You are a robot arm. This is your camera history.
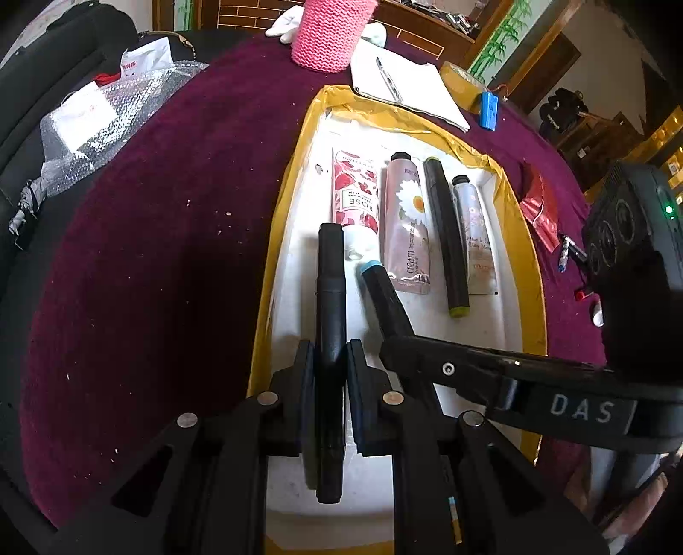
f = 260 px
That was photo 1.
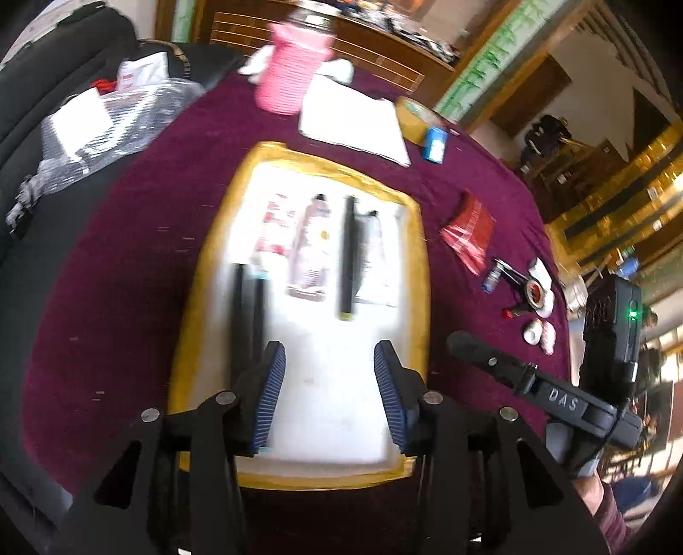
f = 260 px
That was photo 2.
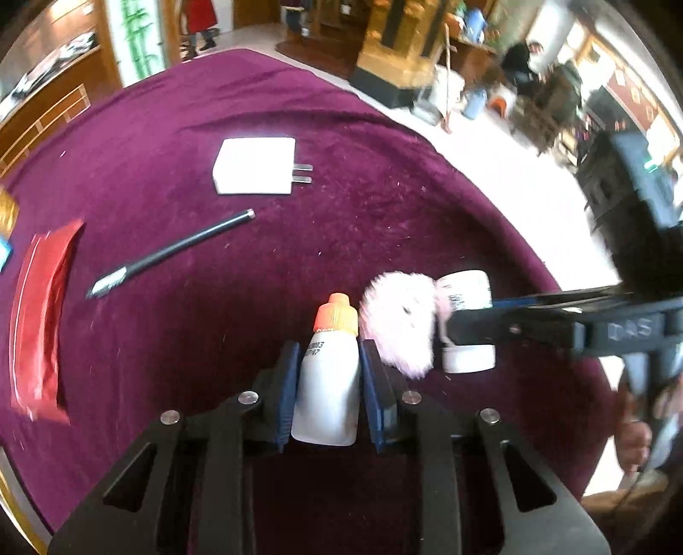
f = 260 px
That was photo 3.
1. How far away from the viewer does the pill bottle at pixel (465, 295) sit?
133 millimeters.
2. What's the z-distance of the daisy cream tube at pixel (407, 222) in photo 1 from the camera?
172 millimeters.
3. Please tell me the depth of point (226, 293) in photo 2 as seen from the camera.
204 millimeters.
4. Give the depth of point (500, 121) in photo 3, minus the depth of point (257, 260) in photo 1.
1956 millimeters.
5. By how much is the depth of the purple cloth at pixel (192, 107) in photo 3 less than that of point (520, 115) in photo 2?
2751 millimeters.
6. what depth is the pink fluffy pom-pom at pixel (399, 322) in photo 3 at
129 millimeters.
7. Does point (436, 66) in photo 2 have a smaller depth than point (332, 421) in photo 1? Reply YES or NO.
NO.
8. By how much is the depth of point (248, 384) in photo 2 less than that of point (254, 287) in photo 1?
63 millimeters.
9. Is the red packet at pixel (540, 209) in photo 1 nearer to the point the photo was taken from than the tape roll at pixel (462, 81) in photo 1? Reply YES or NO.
YES.
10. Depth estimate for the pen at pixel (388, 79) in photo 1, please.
267 millimeters.
